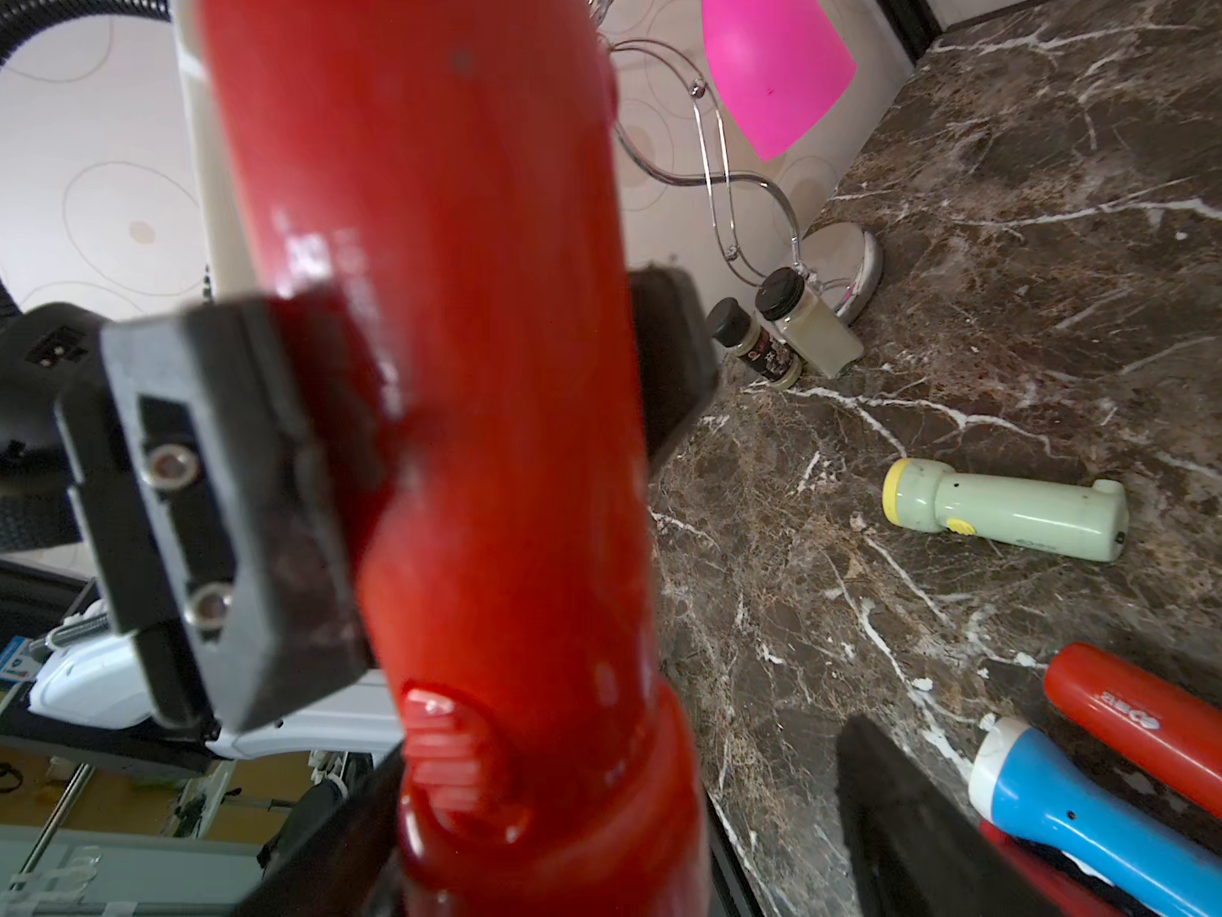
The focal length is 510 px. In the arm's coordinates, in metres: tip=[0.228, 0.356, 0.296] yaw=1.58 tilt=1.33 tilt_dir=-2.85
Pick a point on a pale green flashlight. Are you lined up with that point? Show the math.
Pale green flashlight: at (1069, 520)
Spot straight below the gripper: (645, 748)
Error right in the picture ≈ 0.062 m
Error up in the picture ≈ 0.136 m
Picture right, in the arm's axes = (cos(yaw), sin(yaw)) = (cos(1.58), sin(1.58)) = (-0.009, 1.000)
Picture up, in the arm's axes = (-sin(yaw), cos(yaw)) = (-1.000, -0.009)
Move = error right × picture right + error up × picture up = 0.062 × (-0.009, 1.000) + 0.136 × (-1.000, -0.009) = (-0.137, 0.061) m
Target = tip + move = (0.228, 0.356) + (-0.137, 0.061) = (0.091, 0.417) m
Distance to move = √((-0.137)² + 0.061²) = 0.150 m
Lined up (within 0.02 m)? 0.150 ≥ 0.02, so no
